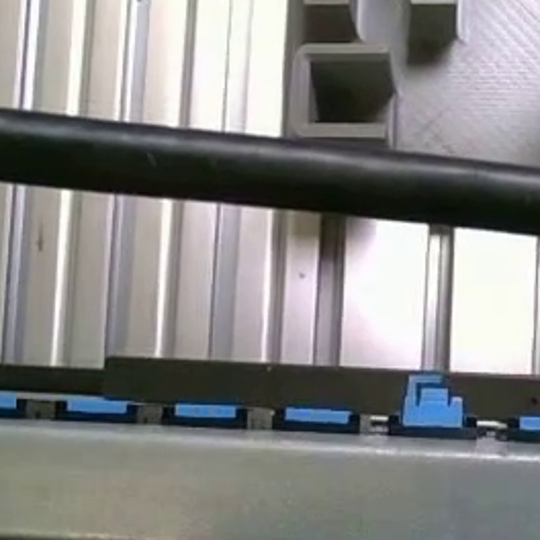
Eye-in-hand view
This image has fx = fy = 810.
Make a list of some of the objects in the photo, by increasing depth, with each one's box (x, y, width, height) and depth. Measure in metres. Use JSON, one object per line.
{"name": "blue plastic clip", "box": [172, 403, 67, 18], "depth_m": 0.141}
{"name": "blue plastic clip", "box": [63, 397, 68, 20], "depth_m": 0.144}
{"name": "blue plastic clip", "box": [399, 374, 67, 56], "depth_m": 0.150}

